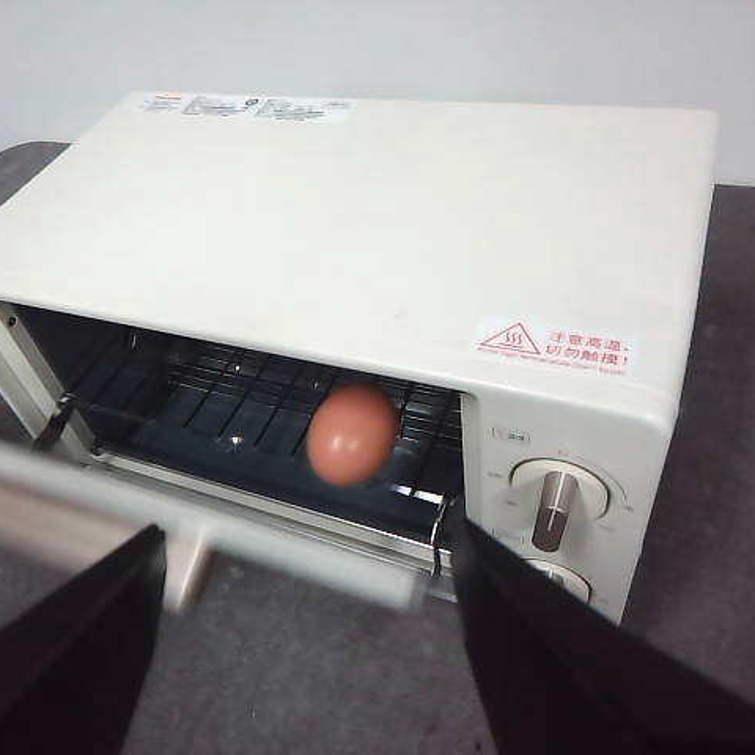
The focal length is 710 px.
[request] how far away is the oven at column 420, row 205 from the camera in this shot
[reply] 33.2 cm
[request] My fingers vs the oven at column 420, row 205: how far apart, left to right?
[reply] Right by 5.3 cm
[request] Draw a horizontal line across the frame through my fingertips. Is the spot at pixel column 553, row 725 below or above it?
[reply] Below
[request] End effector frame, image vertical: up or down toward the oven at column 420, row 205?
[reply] Up
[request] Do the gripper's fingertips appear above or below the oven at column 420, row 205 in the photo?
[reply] Below
